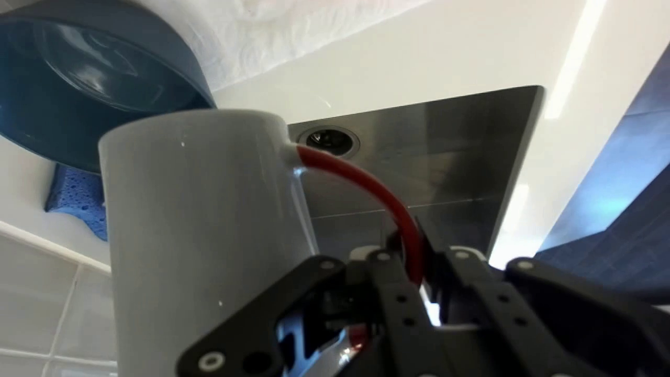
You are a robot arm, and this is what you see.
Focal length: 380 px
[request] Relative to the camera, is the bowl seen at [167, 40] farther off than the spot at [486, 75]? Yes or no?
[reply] no
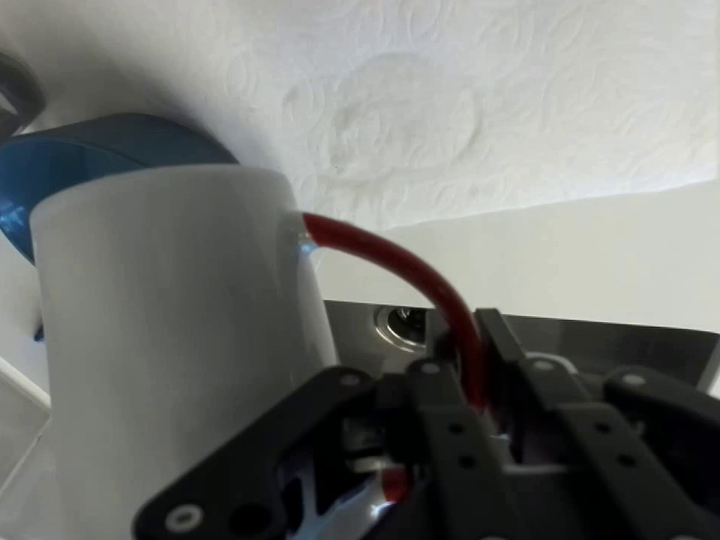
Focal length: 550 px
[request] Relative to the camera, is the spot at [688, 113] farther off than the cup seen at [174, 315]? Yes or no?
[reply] yes
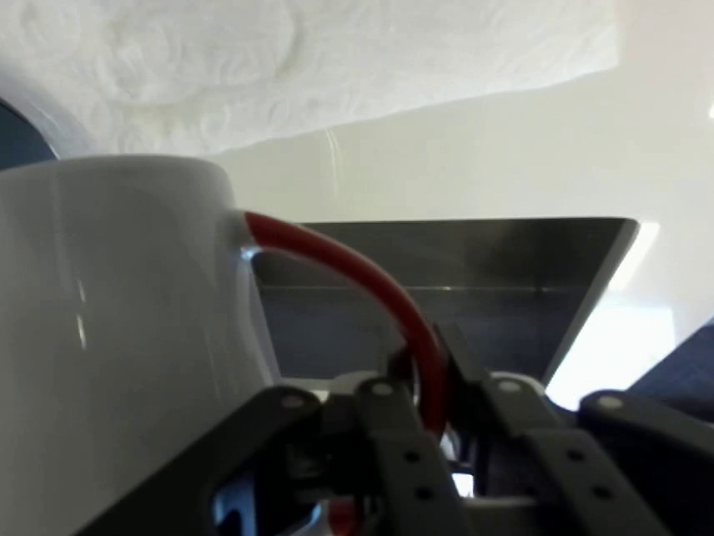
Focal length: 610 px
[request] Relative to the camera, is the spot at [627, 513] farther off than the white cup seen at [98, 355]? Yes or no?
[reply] no
